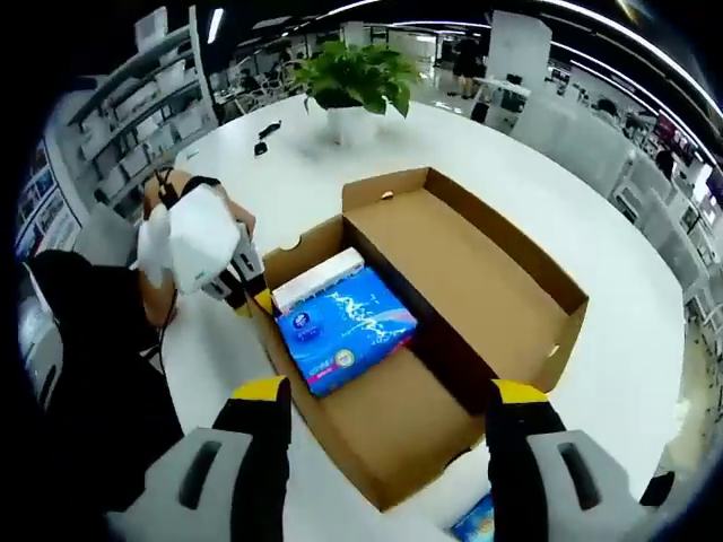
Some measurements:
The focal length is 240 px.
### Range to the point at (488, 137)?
Around 0.668 m.

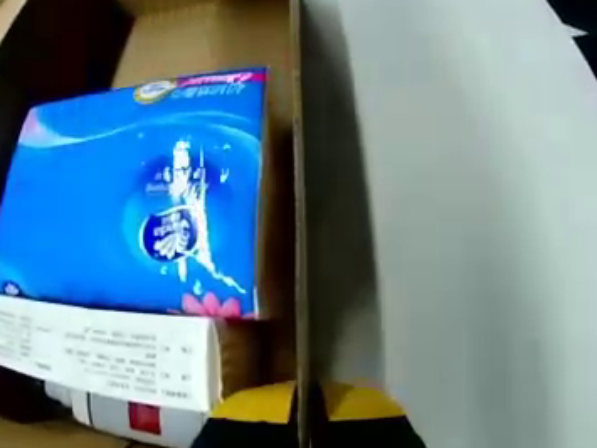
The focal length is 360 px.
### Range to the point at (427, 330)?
Around 0.150 m.

